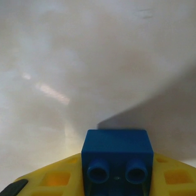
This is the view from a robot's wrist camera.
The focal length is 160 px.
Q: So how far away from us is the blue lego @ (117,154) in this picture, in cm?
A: Maybe 7.0 cm.
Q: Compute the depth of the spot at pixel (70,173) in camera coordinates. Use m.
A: I'd say 0.069 m.
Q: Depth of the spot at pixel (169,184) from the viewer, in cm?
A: 6.3 cm, roughly.
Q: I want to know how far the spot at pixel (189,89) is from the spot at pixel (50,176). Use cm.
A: Roughly 7.5 cm in a straight line.
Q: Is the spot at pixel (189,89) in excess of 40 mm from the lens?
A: Yes
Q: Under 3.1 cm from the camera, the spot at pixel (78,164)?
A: No
